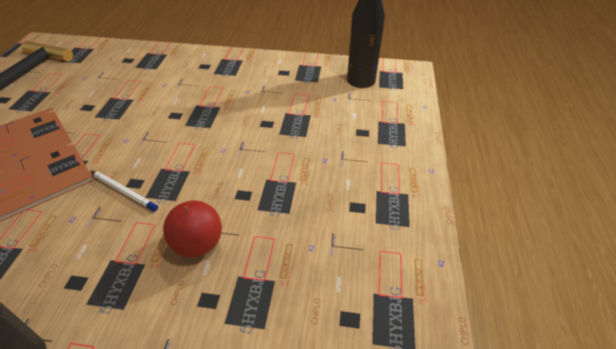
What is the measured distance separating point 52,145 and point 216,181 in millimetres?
294

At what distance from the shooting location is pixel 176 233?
1.631 ft

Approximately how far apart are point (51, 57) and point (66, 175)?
40.5cm

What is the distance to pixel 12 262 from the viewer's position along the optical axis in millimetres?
534

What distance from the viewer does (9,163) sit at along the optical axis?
2.131 feet

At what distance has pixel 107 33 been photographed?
8.485ft

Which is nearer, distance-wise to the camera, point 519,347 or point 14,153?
point 14,153

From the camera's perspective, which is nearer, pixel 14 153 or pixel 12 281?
pixel 12 281

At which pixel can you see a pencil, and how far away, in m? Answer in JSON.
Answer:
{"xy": [125, 190], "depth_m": 0.610}

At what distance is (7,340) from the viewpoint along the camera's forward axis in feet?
1.274

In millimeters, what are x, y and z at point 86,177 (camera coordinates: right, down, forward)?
(-343, 5, 629)

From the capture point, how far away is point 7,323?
389 millimetres

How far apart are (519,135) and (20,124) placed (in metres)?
1.917

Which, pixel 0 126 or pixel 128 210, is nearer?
pixel 128 210

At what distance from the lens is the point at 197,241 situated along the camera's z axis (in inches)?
19.70

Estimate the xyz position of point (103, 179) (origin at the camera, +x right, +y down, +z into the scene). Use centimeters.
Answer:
(-31.7, 0.8, 62.8)

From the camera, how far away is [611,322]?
127.6 cm

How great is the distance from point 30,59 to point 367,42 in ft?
2.288
